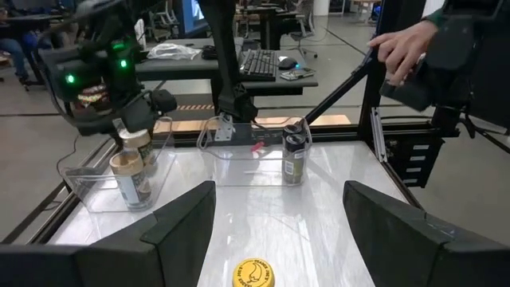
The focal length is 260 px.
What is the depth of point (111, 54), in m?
0.416
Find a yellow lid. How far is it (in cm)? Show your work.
Pixel: (253, 275)
Opposite edges: (233, 272), (272, 272)
Size in pixels = 272 − 233 = 39 px
Actual size ≈ 4.7 cm
Depth = focal length × actual size / size in pixels = 260 × 4.7 / 39 = 31.3 cm
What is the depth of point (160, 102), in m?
0.510
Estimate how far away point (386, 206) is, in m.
0.079
